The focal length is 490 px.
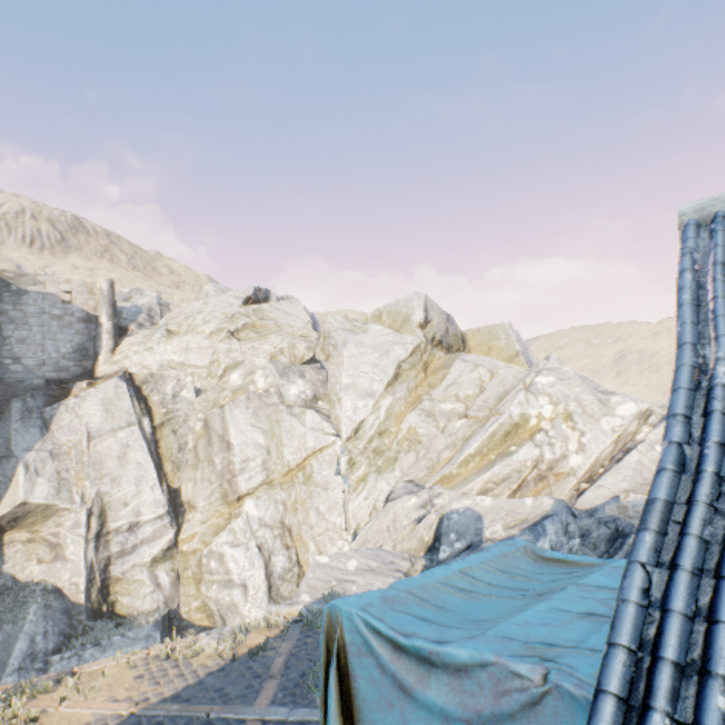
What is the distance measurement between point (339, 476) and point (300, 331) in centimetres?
1198

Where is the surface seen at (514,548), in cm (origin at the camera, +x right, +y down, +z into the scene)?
(198, 245, 639)

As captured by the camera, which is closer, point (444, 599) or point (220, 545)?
point (444, 599)

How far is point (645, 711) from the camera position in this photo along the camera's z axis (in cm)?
199

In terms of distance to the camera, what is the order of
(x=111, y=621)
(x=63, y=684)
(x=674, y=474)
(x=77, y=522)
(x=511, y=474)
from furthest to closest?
1. (x=77, y=522)
2. (x=111, y=621)
3. (x=511, y=474)
4. (x=63, y=684)
5. (x=674, y=474)

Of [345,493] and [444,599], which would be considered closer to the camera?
[444,599]

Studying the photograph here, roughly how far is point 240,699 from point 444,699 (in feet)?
22.2

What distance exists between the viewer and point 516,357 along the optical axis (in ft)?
99.7

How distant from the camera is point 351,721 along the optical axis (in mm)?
4502

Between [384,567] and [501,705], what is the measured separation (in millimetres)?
12128

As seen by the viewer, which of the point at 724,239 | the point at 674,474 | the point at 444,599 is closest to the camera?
the point at 674,474

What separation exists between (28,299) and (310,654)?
26574mm

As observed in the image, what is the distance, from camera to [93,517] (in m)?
24.0

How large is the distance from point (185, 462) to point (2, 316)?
12763 millimetres

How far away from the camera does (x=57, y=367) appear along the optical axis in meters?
28.0

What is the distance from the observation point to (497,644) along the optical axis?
12.0 feet

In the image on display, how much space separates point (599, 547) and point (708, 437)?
14.5 metres

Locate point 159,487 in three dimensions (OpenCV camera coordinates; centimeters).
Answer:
(-1065, 658, 2526)

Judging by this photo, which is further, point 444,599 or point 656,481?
point 444,599

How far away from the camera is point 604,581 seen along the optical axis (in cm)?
497

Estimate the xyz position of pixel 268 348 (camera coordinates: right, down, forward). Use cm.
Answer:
(-577, -76, 2996)

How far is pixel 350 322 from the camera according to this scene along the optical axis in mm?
30265

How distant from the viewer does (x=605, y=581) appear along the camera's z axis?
4.97 metres
